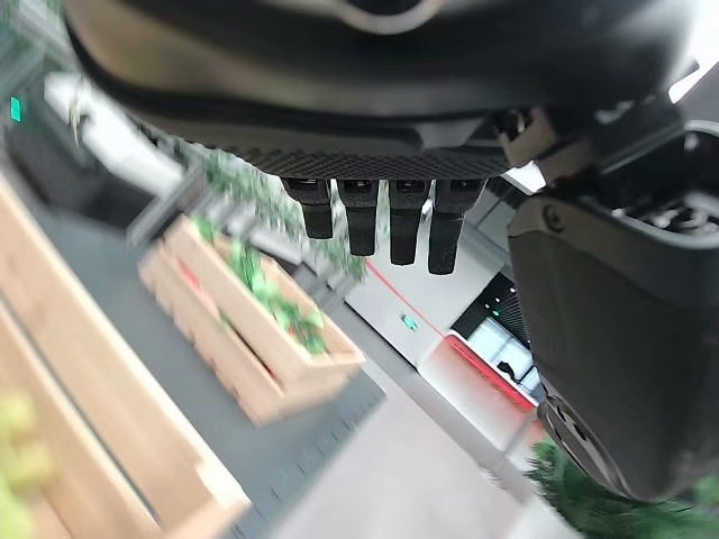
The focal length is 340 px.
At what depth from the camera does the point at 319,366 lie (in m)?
0.603

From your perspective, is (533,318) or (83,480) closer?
(533,318)

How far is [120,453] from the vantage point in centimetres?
27.9

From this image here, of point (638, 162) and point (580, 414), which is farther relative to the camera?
point (580, 414)

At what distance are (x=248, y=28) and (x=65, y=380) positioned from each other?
0.389m

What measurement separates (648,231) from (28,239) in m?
0.483

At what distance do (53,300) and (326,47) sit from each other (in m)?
0.410

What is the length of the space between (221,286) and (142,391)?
36.2 centimetres

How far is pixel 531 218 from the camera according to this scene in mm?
62

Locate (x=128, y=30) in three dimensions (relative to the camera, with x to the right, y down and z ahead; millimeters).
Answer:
(-30, -31, 41)

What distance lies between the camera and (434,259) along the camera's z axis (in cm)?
18.6

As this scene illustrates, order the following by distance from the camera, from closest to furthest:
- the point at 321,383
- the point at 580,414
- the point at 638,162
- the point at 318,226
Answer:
1. the point at 638,162
2. the point at 580,414
3. the point at 318,226
4. the point at 321,383

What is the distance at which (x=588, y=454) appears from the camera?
80 mm

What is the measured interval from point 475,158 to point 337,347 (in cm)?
84.2

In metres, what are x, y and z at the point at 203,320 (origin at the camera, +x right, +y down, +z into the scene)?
(-0.315, 0.070, 0.622)

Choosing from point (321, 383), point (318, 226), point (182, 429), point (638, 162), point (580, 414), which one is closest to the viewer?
point (638, 162)

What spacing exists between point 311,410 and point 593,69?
2.558 feet

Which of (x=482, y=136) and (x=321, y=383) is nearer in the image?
(x=482, y=136)

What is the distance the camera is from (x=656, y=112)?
4.9 centimetres

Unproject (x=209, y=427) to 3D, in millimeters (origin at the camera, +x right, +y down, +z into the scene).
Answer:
(-236, 205, 482)

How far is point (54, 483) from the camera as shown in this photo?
281 mm

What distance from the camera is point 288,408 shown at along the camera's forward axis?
2.041 ft

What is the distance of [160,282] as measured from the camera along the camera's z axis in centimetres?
66.4
